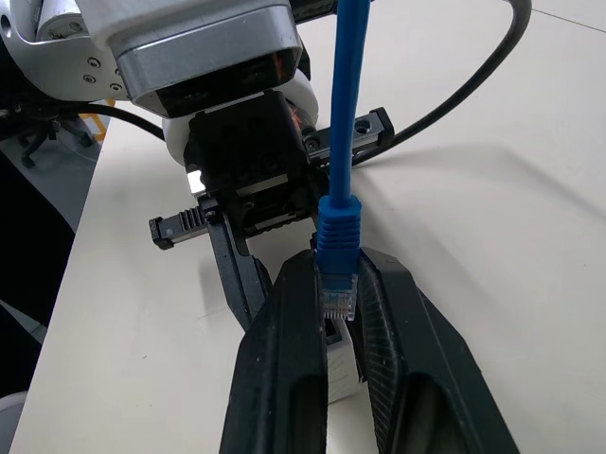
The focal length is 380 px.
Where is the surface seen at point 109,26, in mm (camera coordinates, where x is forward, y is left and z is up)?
(81, 41, 44)

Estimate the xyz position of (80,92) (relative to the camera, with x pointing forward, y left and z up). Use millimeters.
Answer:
(173, 101, 63)

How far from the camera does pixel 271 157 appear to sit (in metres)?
0.13

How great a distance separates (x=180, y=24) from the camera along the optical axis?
0.270 feet

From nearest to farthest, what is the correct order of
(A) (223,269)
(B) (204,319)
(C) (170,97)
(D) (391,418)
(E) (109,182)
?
(D) (391,418) < (C) (170,97) < (A) (223,269) < (B) (204,319) < (E) (109,182)

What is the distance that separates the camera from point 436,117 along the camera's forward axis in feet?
0.69

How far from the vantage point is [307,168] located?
0.461 ft

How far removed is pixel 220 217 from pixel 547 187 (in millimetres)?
178

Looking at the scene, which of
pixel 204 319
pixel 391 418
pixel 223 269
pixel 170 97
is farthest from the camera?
pixel 204 319

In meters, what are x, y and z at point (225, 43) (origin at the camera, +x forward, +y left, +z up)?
(0.084, 0.016, 0.041)

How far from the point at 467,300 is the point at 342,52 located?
0.14 metres

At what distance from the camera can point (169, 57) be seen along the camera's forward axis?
8.3 cm

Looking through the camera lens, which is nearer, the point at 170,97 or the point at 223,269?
the point at 170,97

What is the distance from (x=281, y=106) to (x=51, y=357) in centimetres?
17.6

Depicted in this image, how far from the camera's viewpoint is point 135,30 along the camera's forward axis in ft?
0.27

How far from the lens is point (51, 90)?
6.63 inches

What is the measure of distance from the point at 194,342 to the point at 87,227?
13.9cm

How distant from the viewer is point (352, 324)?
11.8 centimetres

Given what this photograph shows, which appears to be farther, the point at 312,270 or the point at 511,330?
the point at 511,330

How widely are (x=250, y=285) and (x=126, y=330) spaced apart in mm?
104

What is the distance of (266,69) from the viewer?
0.314 ft

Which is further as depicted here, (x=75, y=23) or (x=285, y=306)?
(x=75, y=23)

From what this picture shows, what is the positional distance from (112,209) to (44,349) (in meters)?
0.10
